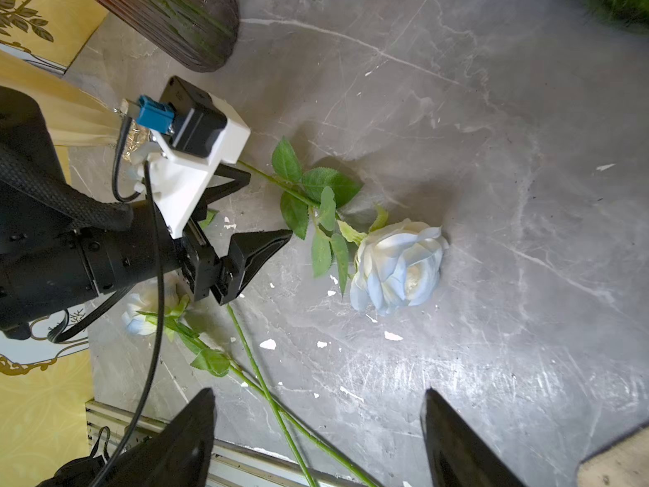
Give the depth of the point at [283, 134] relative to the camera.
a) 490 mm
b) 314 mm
b
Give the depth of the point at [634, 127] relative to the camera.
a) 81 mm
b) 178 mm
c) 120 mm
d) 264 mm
b
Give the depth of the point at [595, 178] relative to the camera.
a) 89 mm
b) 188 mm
b
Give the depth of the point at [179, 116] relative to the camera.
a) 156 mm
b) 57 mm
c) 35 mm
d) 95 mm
a
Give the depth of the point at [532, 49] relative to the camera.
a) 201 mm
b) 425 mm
a
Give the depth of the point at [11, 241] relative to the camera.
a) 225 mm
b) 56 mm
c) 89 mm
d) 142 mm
d
